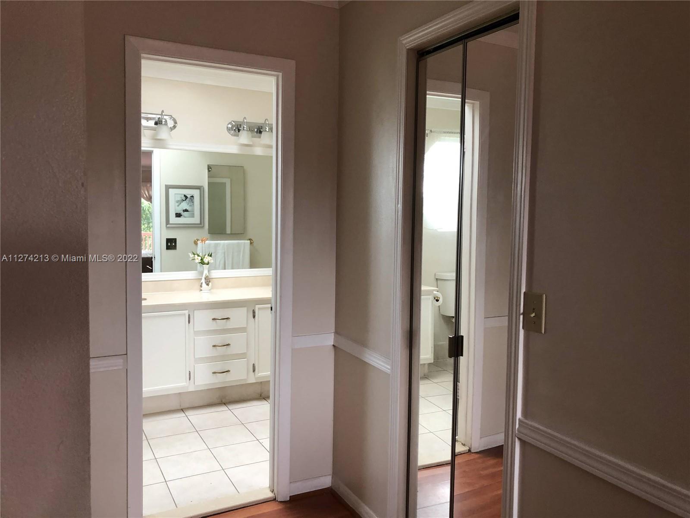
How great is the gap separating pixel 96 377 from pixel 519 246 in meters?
1.85

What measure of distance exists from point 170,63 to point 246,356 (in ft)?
7.54

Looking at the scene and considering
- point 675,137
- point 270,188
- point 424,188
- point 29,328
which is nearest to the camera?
point 29,328

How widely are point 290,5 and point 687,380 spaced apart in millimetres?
2321

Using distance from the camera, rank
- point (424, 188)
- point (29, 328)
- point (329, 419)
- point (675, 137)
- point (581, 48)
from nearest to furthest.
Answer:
point (29, 328) < point (675, 137) < point (581, 48) < point (424, 188) < point (329, 419)

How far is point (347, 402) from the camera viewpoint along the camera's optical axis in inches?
106

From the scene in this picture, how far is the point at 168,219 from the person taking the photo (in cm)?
410

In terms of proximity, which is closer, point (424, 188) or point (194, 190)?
point (424, 188)

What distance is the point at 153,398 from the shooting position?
3873 mm

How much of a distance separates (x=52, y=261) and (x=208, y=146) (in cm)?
409

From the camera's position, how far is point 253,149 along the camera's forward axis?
4.30m

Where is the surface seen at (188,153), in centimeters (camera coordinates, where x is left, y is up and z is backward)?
(124, 83, -412)

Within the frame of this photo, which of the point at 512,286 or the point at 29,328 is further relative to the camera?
the point at 512,286

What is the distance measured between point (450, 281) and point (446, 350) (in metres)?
0.28

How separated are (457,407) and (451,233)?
68 cm

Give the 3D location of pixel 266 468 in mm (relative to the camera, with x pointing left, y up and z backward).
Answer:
(459, -1227, -3059)

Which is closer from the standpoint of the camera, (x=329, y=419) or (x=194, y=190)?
(x=329, y=419)

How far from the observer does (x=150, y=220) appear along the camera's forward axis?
4.04 meters

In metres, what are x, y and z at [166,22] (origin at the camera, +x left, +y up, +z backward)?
(0.79, 1.05, -2.33)

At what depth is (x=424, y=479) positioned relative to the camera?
7.18 feet

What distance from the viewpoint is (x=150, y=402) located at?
3855 millimetres

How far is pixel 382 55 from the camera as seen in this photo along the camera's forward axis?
2344 mm

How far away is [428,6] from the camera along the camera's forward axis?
204cm
